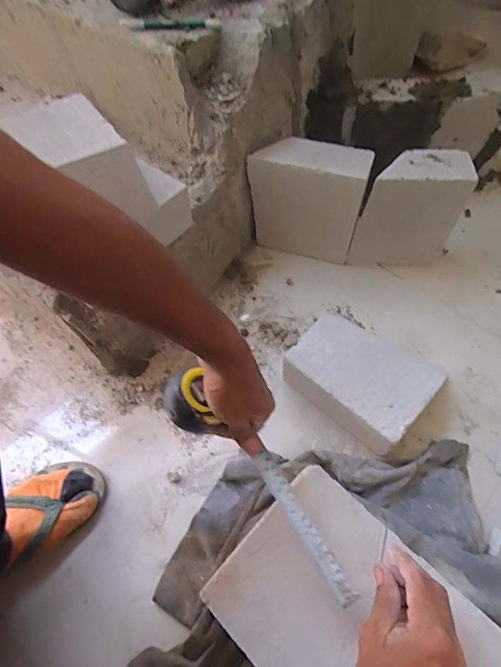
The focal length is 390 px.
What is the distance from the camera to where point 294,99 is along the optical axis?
2.241 feet

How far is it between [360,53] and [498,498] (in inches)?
32.57

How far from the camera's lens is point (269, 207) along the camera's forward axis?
0.716 metres

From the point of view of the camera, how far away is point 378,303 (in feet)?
2.344

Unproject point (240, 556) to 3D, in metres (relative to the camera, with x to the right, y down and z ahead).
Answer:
(-0.012, 0.255, 0.447)

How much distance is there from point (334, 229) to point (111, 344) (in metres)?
0.432

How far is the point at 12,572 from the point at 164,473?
22.3 centimetres

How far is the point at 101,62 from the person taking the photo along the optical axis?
67.9 cm

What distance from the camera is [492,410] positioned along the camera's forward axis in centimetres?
60.1

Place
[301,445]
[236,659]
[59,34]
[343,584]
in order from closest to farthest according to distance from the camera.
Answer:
[343,584] → [236,659] → [301,445] → [59,34]

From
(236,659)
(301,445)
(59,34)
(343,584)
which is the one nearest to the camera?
(343,584)

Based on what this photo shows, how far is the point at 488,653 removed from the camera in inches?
15.54

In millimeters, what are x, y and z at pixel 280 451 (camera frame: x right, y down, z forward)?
(45, 179, 591)

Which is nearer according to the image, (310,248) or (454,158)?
(454,158)

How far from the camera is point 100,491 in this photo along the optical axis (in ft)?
1.818

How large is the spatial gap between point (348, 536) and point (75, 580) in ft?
1.170

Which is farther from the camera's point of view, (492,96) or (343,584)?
(492,96)

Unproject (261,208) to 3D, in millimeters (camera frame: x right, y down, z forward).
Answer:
(20, -232, 722)

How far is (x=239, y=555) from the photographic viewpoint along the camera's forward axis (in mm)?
447

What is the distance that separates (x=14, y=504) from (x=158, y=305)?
15.48 inches

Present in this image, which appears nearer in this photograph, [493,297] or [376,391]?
[376,391]

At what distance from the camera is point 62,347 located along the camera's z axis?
27.33 inches

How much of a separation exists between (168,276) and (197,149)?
432 millimetres
